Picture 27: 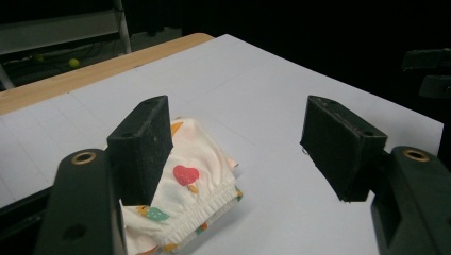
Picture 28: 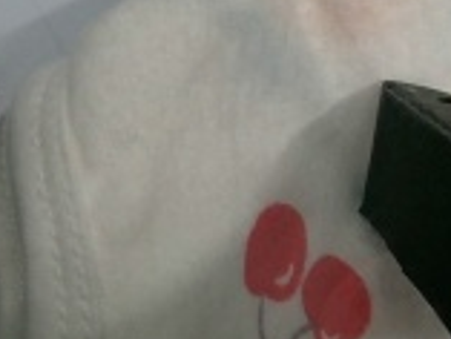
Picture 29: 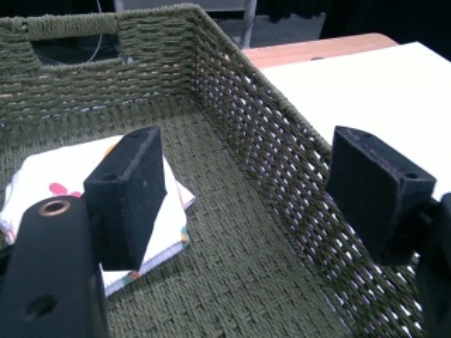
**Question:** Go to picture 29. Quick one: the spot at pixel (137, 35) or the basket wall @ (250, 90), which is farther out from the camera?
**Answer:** The spot at pixel (137, 35).

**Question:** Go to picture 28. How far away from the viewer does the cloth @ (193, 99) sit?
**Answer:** About 96 mm.

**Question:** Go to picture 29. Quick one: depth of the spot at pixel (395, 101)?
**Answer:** About 481 mm.

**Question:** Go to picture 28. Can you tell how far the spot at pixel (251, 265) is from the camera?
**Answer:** About 96 mm.

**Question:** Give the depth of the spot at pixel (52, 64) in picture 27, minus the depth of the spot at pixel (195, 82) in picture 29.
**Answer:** 1280 mm.

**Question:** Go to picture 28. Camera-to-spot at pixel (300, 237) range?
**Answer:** About 98 mm.

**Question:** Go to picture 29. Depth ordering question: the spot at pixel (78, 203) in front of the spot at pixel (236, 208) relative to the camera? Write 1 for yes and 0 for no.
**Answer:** 1

